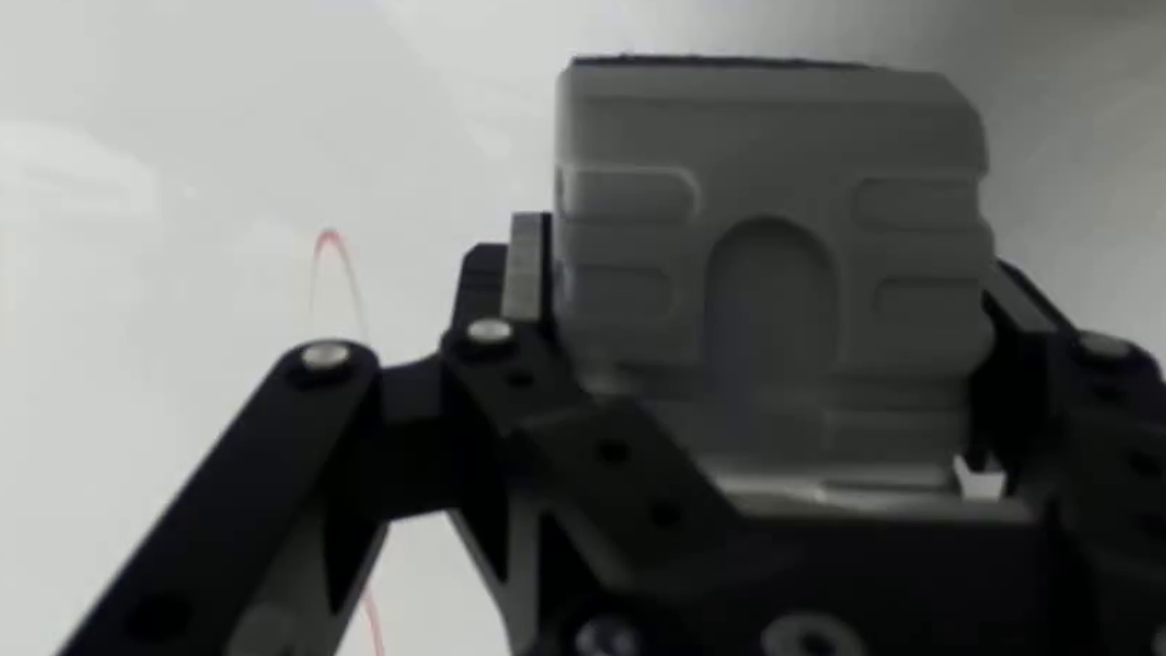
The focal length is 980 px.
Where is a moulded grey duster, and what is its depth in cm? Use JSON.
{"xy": [769, 182], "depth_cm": 13.8}
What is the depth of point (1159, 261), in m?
0.220
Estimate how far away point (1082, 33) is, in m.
0.211
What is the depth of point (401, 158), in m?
0.260
